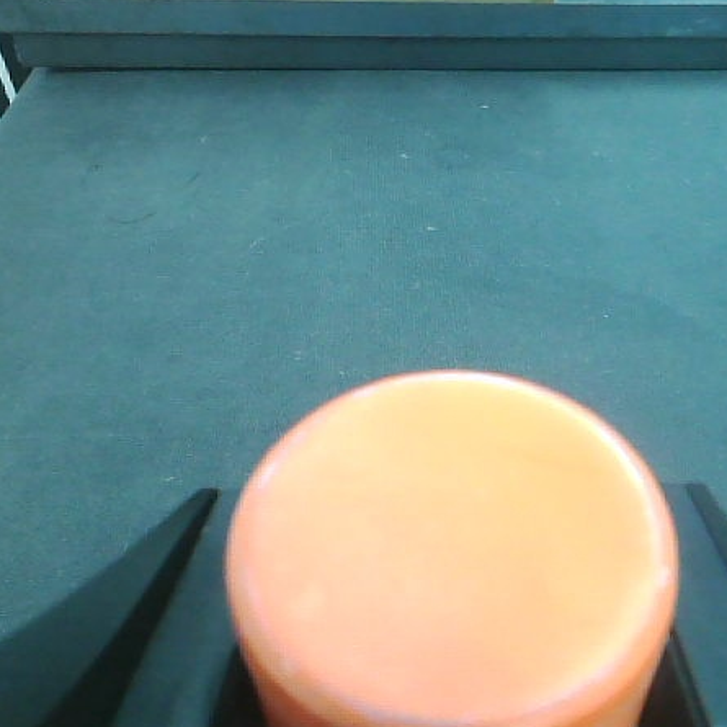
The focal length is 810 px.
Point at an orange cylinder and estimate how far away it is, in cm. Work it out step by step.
Position in the image: (451, 557)
Endpoints: (227, 554), (677, 554)
Size in the image = 677 - 227 = 450 px
True size ≈ 4.7 cm
Distance = focal length × true size / size in the image = 810 × 4.7 / 450 = 8.5 cm
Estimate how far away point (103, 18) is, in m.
0.81
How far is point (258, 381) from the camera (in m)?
0.55
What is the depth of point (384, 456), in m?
0.10
